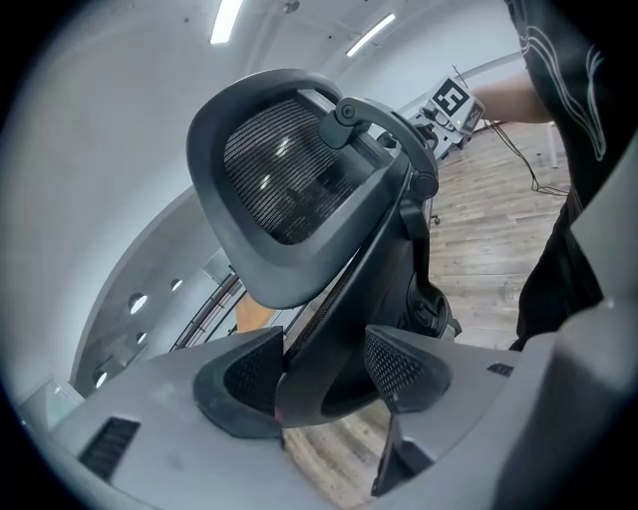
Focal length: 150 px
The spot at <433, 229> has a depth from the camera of 61.2 in.
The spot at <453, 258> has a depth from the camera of 44.9 in.
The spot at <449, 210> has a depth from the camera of 61.4 in.
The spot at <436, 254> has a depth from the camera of 51.5 in.
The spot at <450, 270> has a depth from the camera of 42.8 in.
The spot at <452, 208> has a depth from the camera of 60.7 in.
